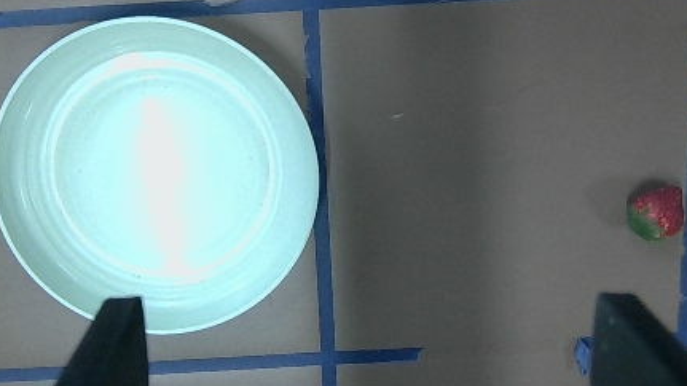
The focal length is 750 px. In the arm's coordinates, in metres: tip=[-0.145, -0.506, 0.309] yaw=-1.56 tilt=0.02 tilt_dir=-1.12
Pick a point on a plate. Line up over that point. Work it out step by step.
Plate: at (153, 169)
Going straight down, the gripper lands at: (333, 99)
Gap right in the picture ≈ -0.113 m
Gap up in the picture ≈ -0.041 m
Picture right, in the arm's axes = (cos(yaw), sin(yaw)) = (cos(-1.56), sin(-1.56)) = (0.011, -1.000)
Picture up, in the arm's axes = (-sin(yaw), cos(yaw)) = (1.000, 0.011)
Move = gap right × picture right + gap up × picture up = -0.113 × (0.011, -1.000) + (-0.041) × (1.000, 0.011) = (-0.042, 0.113) m
New position = tip + move = (-0.145, -0.506) + (-0.042, 0.113) = (-0.187, -0.393) m
Length of the move = √((-0.042)² + 0.113²) = 0.121 m
Lined up before the move (within 0.02 m)? 0.121 ≥ 0.02, so no
